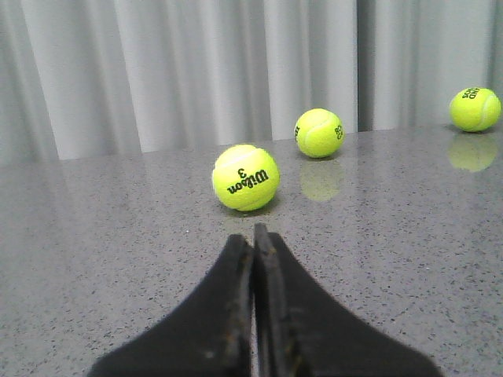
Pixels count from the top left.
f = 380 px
Q1. For the tennis ball near column 245, row 177, is its width over 120 mm?
A1. No.

Q2. What's the distance from my viewpoint to the tennis ball near column 245, row 177? Use a full sentence.
A2. The tennis ball near column 245, row 177 appears at a camera distance of 366 mm.

